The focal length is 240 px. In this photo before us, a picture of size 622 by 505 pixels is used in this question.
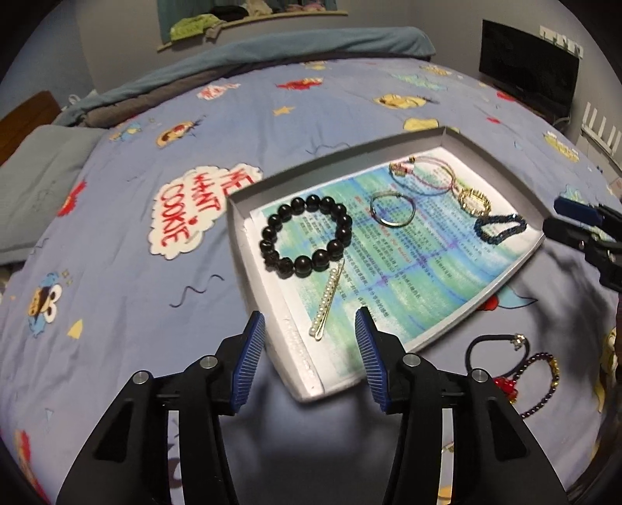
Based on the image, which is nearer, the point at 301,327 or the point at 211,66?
the point at 301,327

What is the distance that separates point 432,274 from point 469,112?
1.490 ft

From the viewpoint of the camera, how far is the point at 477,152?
22.3cm

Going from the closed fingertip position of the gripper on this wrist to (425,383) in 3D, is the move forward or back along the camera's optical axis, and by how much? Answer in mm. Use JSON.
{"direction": "back", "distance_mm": 68}

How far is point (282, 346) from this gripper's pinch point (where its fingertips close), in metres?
0.037

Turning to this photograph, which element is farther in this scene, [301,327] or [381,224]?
[381,224]

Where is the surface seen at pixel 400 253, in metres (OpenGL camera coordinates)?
(0.075, 0.002, -0.192)

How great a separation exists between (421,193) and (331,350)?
0.601ft

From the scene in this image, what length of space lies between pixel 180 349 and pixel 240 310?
0.200ft

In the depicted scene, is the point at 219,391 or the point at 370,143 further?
the point at 370,143

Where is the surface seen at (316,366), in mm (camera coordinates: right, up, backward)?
(4, -73, -148)

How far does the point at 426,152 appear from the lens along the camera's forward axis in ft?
0.872

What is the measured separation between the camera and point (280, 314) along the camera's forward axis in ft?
0.571

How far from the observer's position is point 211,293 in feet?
0.616

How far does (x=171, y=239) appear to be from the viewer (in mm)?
228

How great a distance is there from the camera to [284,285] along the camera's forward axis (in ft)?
0.617

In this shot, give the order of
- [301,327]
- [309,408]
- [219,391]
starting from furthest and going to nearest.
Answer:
[301,327] > [309,408] > [219,391]

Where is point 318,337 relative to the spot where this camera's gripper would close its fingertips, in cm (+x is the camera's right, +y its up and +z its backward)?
(0.5, -2.2, -2.9)

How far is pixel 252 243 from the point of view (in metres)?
0.214

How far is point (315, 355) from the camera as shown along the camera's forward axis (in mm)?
153

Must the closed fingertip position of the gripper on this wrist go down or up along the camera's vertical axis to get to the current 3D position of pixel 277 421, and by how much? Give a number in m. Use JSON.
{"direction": "down", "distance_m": 0.073}

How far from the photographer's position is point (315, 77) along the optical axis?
21.72 inches

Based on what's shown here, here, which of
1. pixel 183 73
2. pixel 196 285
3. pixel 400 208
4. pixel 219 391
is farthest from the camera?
pixel 183 73

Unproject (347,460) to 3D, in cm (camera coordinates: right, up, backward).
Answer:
(2.3, -12.7, -10.8)

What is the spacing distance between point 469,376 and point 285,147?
0.328m

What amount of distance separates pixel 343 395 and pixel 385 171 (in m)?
0.229

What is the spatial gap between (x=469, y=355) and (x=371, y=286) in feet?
0.309
